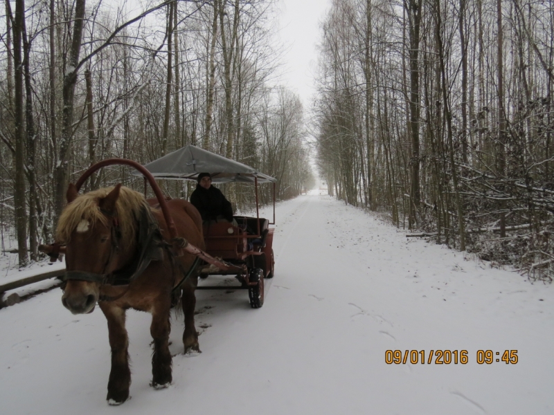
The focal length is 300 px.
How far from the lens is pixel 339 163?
1241 inches

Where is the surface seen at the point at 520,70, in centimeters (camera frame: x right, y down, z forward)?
(664, -373, 826)

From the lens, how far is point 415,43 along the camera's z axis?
312 inches

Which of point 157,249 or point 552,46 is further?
point 552,46

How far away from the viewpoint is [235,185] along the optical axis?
18234mm

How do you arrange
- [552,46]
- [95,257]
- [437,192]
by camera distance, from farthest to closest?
[437,192] > [552,46] > [95,257]

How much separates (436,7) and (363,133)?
13.2 meters

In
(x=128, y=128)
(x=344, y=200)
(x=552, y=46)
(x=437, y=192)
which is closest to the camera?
(x=552, y=46)

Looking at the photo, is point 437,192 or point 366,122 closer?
point 437,192

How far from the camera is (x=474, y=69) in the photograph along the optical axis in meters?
10.7

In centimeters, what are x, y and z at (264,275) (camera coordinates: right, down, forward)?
(-22, 125, 556)

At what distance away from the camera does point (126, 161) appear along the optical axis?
2340 mm

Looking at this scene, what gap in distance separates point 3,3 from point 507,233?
1170cm

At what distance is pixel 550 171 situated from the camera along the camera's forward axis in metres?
5.68

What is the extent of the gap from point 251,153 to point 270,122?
18.7 ft

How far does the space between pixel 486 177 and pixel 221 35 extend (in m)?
12.4

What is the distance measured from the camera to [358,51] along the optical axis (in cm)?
821

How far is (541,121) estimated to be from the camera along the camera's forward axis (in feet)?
19.8

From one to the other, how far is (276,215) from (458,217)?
14189mm

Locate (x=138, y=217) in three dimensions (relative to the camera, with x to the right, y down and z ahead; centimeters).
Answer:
(-109, 8, 237)

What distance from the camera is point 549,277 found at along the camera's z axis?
4734 millimetres

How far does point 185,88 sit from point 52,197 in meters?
7.29
